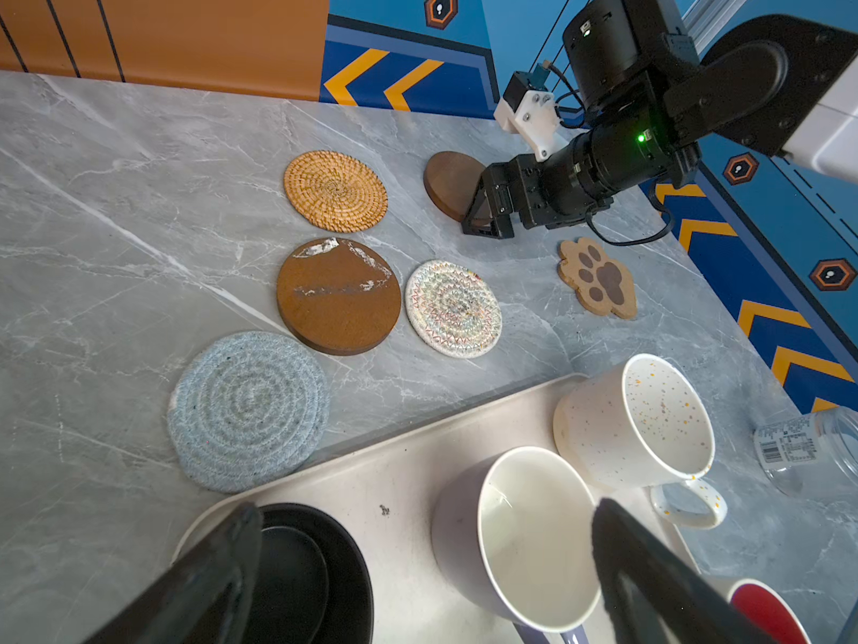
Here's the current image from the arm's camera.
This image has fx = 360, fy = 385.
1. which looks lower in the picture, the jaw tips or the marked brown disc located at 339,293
the jaw tips
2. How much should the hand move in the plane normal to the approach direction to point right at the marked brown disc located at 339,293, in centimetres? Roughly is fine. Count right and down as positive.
-8, 4
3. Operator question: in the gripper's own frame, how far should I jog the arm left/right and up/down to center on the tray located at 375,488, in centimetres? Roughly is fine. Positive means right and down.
-4, 14
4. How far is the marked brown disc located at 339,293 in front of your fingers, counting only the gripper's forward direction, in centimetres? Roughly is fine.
23
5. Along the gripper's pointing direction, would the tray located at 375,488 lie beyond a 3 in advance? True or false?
true
